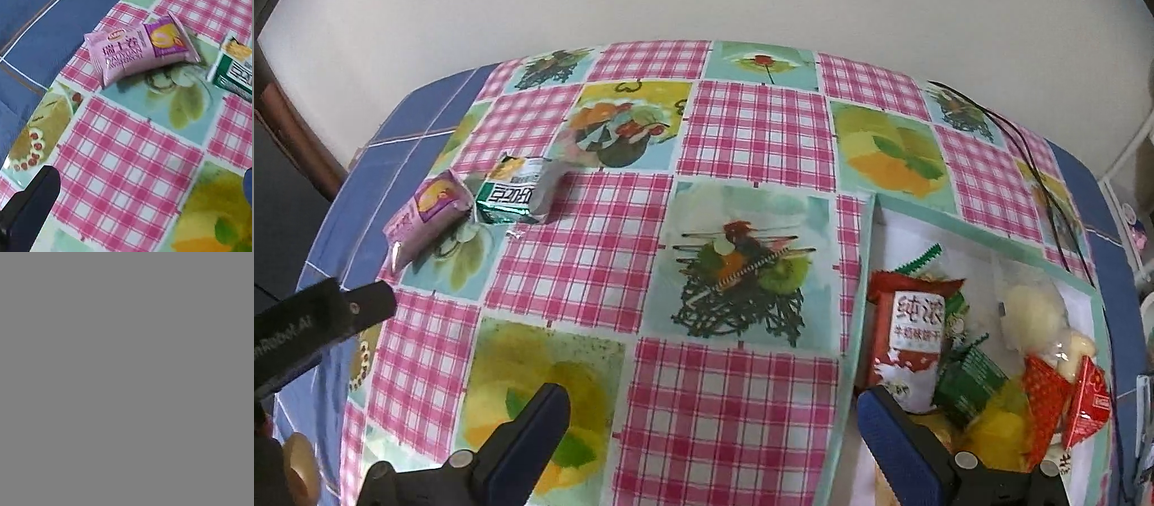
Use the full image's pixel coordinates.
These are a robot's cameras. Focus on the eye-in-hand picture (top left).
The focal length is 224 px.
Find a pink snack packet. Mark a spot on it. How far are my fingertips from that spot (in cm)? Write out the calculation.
Where the fingertips would meet: pixel (150, 163), depth ≈ 13.1 cm
Pink snack packet: pixel (136, 51), depth ≈ 20.4 cm
Forward = object depth - fingertip depth = 20.4 - 13.1 = 7.3 cm
Right of the fingertips ≈ -1.3 cm
Down from the fingertips ≈ -8.4 cm
Distance = √(forward² + right² + down²) = √(7.3² + (-1.3)² + (-8.4)²) = 11.2 cm
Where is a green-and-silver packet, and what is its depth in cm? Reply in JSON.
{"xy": [242, 73], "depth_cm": 21.1}
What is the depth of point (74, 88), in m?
0.22
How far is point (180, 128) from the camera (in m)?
0.21
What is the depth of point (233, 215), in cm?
18.7
